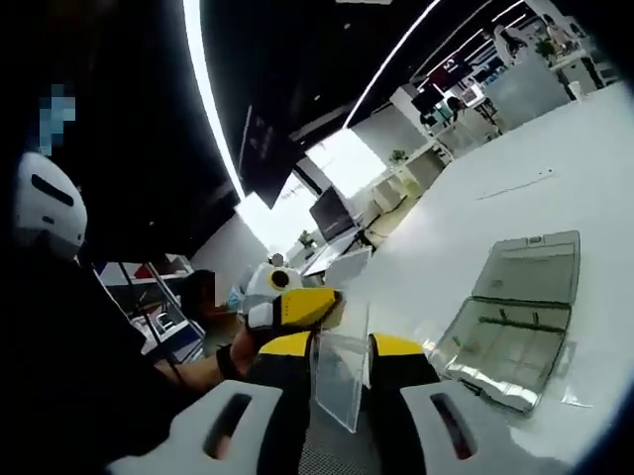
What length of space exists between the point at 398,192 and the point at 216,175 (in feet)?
12.443

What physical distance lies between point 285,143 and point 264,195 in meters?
0.493

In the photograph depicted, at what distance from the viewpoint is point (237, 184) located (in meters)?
3.346

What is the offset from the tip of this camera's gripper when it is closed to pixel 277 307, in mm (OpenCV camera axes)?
(-56, -3, 30)

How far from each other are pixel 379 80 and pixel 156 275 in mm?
5826

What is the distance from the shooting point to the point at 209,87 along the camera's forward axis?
116.9cm

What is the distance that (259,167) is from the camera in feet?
3.332

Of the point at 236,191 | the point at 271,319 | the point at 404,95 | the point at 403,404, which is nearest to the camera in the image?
the point at 403,404

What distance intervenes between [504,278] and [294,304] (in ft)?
0.946

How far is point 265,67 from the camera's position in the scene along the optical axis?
6.213 feet

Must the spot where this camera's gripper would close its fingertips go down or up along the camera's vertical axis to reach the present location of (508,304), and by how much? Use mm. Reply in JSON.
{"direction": "down", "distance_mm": 22}

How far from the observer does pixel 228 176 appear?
3390mm

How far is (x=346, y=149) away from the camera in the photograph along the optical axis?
507.5 cm

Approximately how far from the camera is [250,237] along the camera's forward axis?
4271mm

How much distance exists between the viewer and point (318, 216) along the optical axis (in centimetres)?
116.6

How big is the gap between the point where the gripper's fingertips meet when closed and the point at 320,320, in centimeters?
2.3

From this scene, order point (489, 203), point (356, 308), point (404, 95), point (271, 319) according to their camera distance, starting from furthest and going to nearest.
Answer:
point (404, 95), point (489, 203), point (271, 319), point (356, 308)

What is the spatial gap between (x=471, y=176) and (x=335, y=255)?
68.0cm

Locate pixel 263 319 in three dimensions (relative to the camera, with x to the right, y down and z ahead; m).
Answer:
(-0.059, 0.065, 0.159)

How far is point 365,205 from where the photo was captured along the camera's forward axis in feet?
16.318

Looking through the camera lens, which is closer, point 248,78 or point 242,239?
point 248,78

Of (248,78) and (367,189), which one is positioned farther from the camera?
(367,189)

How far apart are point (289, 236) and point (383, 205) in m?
2.229

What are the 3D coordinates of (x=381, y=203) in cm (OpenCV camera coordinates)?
(110.3, -88.6, 469.2)

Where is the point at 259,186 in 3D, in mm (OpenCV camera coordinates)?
(-446, -329, 1159)

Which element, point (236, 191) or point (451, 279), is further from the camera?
point (236, 191)

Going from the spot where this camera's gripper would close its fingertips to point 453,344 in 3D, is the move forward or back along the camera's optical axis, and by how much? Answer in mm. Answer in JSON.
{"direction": "forward", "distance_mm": 101}
